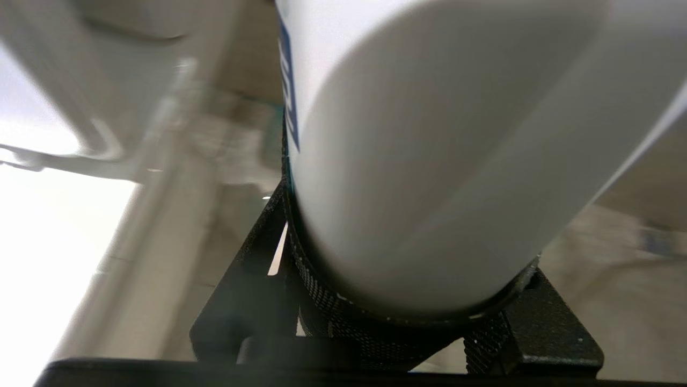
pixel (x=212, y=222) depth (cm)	61
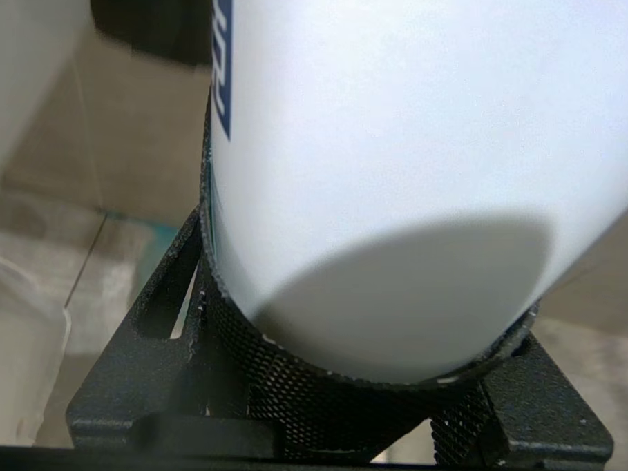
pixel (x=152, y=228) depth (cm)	58
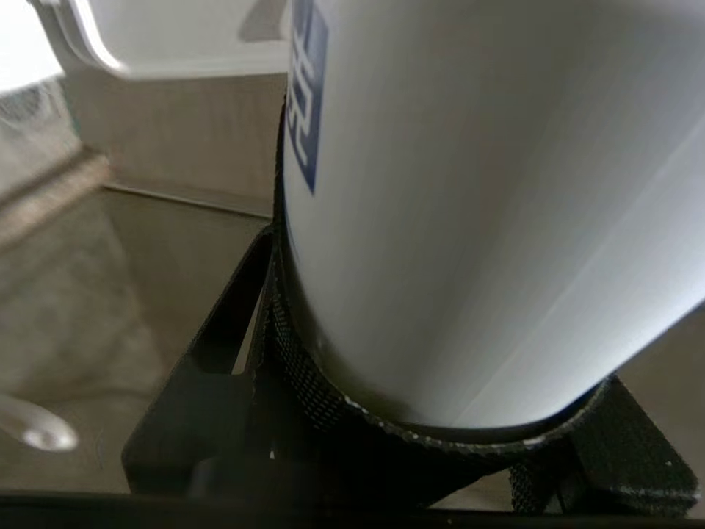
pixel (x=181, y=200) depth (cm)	80
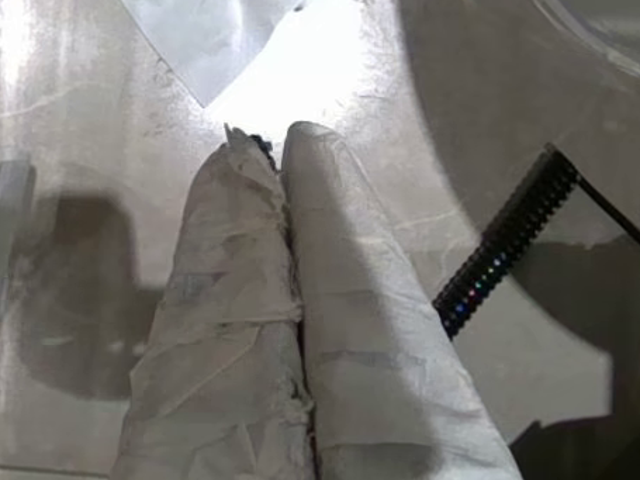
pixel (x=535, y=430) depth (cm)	64
